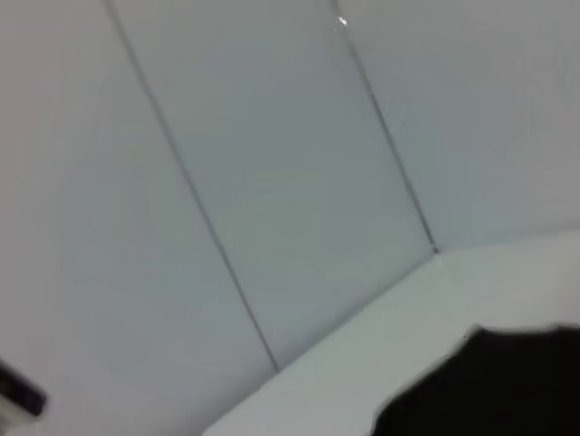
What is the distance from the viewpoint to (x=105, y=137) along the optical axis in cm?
96.2

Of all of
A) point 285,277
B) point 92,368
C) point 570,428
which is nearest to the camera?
point 570,428

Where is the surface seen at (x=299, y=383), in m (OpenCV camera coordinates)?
(0.013, 0.231, 0.980)

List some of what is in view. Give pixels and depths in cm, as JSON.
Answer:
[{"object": "shirt", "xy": [507, 426], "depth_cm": 63.9}, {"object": "worktop", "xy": [354, 379], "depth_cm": 90.8}, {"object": "pale wall", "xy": [237, 122], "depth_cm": 107.8}]

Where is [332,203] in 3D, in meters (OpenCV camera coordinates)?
(0.069, -0.023, 1.168)

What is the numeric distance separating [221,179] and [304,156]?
0.158m

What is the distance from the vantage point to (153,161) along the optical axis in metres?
0.998

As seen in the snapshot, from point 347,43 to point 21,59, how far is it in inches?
21.02

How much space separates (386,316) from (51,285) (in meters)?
0.494

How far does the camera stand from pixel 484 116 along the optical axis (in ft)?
3.617

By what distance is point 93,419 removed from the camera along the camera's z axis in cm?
92.7

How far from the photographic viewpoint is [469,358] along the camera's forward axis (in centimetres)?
79.6

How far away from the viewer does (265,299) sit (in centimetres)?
108.6

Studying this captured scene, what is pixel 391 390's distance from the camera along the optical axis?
0.827 metres

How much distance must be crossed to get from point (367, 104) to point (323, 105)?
0.090 meters

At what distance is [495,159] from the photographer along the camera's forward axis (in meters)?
1.125

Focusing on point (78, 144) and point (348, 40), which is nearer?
point (78, 144)

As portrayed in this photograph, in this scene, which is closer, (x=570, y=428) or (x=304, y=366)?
(x=570, y=428)
